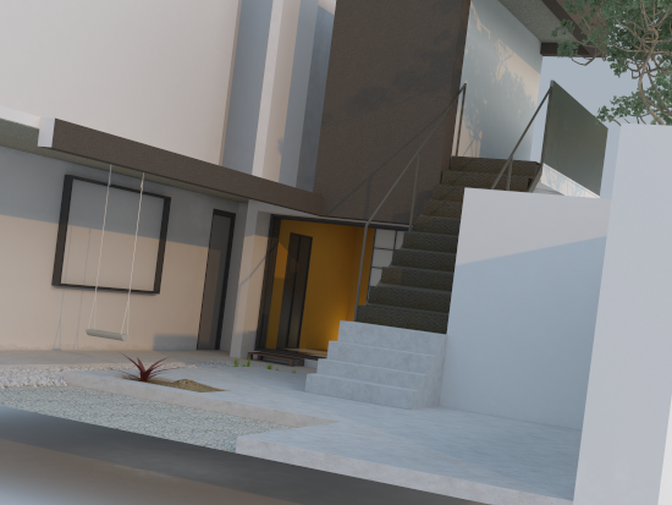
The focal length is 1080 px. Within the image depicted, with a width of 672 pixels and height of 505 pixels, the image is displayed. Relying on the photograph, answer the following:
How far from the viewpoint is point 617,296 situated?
6.23 meters

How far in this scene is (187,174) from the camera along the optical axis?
11.4m

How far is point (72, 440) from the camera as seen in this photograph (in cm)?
1076

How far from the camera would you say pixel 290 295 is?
16.0m

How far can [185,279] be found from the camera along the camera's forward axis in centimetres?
1496

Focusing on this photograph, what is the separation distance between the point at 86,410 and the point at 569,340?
4.65m

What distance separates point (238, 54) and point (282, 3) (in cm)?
149

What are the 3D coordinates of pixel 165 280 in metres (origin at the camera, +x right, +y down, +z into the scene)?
(-2.27, 0.38, 14.56)

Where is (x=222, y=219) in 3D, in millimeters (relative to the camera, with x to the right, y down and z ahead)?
(-1627, -471, 15761)

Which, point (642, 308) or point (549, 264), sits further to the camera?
point (549, 264)

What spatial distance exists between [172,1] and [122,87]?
1.50 meters

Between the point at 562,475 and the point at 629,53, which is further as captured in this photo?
the point at 629,53

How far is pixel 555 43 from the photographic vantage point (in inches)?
650

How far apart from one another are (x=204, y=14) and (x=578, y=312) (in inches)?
281

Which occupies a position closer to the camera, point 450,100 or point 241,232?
point 450,100

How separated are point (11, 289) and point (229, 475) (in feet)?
12.3

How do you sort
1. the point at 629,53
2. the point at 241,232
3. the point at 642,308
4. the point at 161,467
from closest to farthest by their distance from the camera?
the point at 642,308 → the point at 161,467 → the point at 629,53 → the point at 241,232

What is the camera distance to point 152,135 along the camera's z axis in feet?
46.0

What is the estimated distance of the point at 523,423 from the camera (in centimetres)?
1020

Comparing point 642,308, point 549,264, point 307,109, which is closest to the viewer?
point 642,308

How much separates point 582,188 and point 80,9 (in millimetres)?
7161

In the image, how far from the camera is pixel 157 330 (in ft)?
47.6

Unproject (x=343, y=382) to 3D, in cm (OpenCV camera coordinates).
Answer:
(8, 128, 1058)
